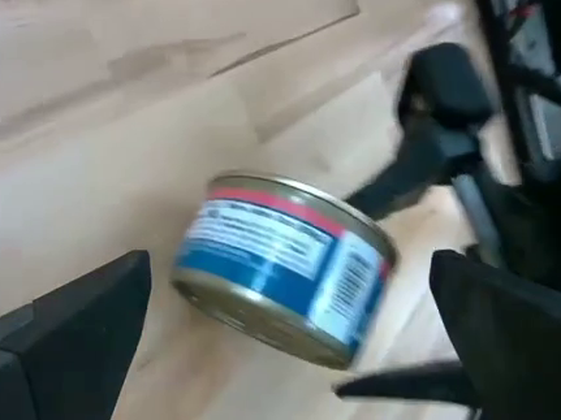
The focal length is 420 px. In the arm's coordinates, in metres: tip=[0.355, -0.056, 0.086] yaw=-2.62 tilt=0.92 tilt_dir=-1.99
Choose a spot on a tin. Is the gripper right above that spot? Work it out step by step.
Tin: at (283, 268)
Where the gripper would land: (188, 265)
Gap right in the image ≈ 0.018 m
Gap up in the image ≈ -0.001 m
Image right, in the arm's axes = (cos(yaw), sin(yaw)) = (cos(-2.62), sin(-2.62)) = (-0.867, -0.498)
Image up, in the arm's axes = (-sin(yaw), cos(yaw)) = (0.498, -0.867)
Move = gap right × image right + gap up × image up = 0.018 × (-0.867, -0.498) + (-0.001) × (0.498, -0.867) = (-0.016, -0.008) m
New position = tip + move = (0.355, -0.056) + (-0.016, -0.008) = (0.339, -0.064) m
Distance to move = √((-0.016)² + (-0.008)²) = 0.018 m
Lined up (within 0.02 m)? 0.018 < 0.02, so yes
